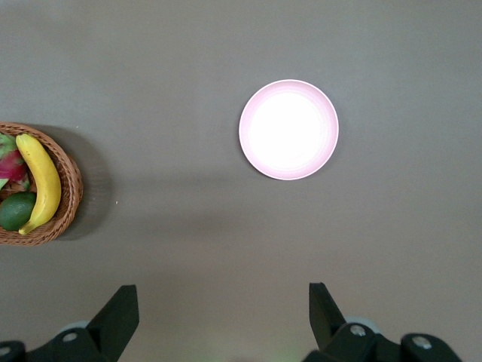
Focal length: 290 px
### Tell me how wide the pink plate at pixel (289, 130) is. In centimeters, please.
Just about 19.8 cm.

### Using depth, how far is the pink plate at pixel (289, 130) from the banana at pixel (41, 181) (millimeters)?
It comes to 499 mm.

